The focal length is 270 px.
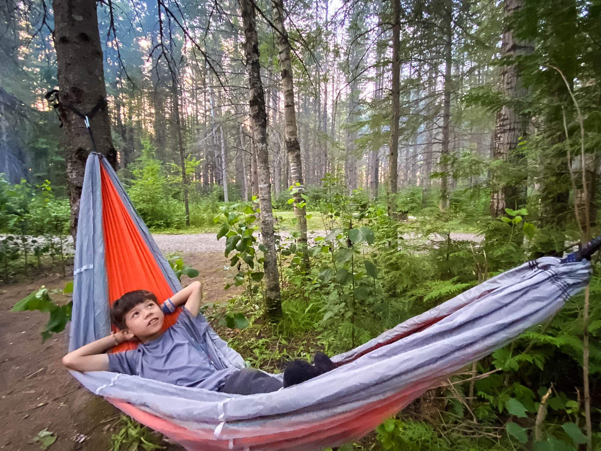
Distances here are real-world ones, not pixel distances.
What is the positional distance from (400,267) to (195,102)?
13233 millimetres

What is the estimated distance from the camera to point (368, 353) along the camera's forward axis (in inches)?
40.5

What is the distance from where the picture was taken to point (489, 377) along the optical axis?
137 centimetres

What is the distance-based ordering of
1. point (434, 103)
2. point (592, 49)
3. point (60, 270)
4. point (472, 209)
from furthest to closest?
point (434, 103) → point (60, 270) → point (472, 209) → point (592, 49)

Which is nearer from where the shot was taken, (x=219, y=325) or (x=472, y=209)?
(x=472, y=209)

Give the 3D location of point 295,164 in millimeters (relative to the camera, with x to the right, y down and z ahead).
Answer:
(-56, -717, 3129)

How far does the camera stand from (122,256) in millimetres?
1568

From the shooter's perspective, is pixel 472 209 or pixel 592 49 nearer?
pixel 592 49

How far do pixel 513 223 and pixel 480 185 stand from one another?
0.36 m

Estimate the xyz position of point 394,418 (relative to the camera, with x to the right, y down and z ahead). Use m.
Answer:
(0.35, 0.71, 1.02)

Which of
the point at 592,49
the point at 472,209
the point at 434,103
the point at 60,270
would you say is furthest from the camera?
the point at 434,103

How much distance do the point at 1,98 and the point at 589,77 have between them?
25.2ft

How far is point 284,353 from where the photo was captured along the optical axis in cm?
196

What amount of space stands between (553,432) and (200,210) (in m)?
8.68

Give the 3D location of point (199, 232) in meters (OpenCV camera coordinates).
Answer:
(-2.59, 0.17, 6.94)

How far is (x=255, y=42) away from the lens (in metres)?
2.06

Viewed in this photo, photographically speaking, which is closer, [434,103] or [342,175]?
[342,175]

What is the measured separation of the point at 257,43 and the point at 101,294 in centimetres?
211

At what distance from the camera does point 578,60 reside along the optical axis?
1213mm

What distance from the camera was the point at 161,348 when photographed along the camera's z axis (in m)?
1.45

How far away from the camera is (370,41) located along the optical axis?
497 cm

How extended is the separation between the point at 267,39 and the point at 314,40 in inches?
34.8

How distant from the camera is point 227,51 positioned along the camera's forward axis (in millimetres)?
4757
